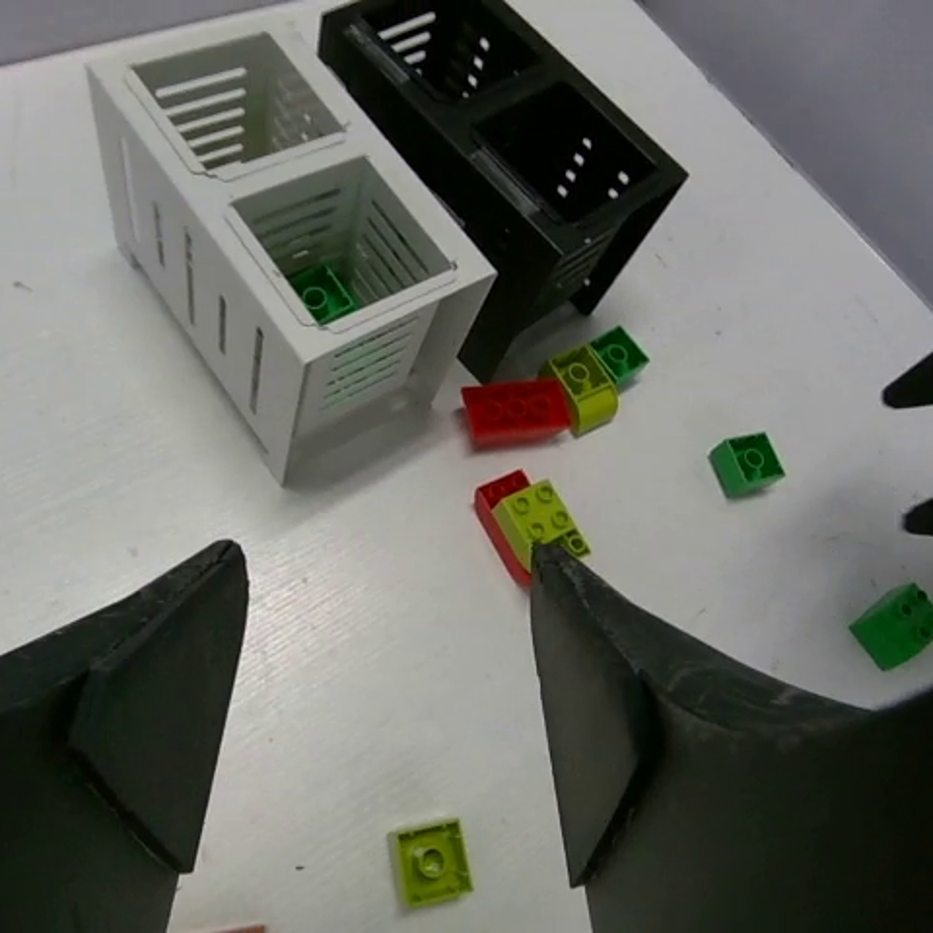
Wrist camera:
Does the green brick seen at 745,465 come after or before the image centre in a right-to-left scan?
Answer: before
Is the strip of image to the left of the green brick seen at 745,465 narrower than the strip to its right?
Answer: no
